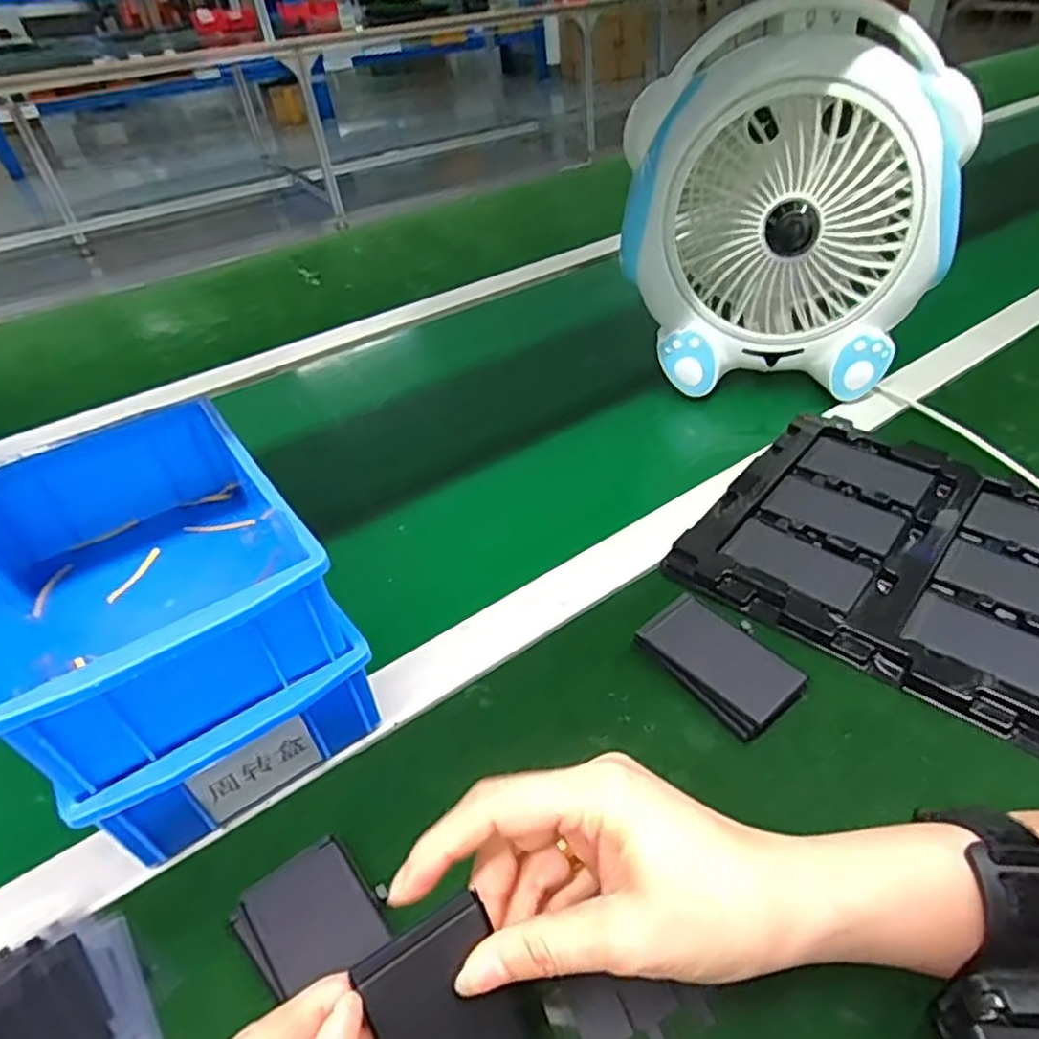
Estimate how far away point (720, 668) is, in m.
0.390
